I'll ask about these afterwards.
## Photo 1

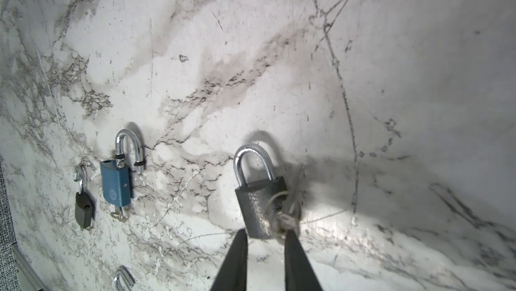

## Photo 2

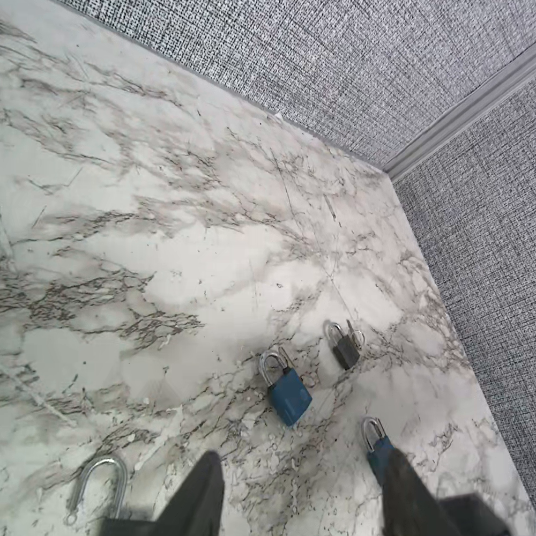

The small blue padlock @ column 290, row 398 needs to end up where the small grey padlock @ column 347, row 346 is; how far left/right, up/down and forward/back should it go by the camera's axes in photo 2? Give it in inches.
Right: 2.5 in, up: 0.9 in, forward: 3.9 in.

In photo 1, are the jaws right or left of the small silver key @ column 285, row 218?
Left.

